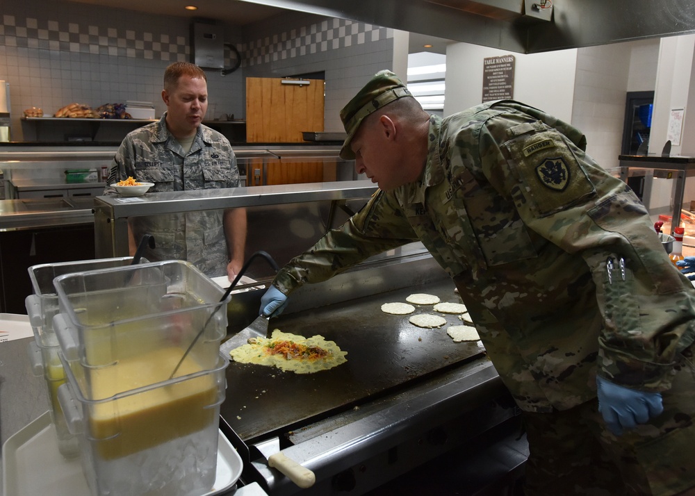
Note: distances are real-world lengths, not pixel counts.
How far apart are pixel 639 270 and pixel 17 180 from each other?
16.8 ft

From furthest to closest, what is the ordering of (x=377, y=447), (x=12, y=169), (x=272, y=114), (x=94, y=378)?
(x=272, y=114) → (x=12, y=169) → (x=377, y=447) → (x=94, y=378)

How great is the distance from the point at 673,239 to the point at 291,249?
1.96m

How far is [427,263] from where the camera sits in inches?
94.7

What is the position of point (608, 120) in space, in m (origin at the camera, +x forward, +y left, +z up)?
(5.97, -2.98, 1.46)

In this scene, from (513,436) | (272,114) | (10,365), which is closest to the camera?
(10,365)

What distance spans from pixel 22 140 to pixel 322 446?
24.9ft

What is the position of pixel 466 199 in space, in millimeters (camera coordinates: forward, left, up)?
(1338, -305, 125)

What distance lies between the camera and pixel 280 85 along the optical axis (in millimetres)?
6680

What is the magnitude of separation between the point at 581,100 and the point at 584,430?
493cm

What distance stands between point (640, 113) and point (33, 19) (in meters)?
7.71

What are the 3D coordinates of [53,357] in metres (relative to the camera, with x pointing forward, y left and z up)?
(0.96, 0.54, -0.20)

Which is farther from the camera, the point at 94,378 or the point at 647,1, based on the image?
the point at 647,1

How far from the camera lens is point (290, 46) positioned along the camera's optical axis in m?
7.41

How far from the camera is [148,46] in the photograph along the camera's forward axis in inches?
303

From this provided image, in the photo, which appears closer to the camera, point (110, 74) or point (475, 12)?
point (475, 12)

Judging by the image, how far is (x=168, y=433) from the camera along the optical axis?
80 centimetres

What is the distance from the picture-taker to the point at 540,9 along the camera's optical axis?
167cm

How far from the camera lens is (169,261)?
1.02m

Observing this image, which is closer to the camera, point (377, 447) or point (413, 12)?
point (377, 447)

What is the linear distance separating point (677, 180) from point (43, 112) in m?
7.27

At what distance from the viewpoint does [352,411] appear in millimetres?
1367

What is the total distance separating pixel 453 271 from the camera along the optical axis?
1.43 meters
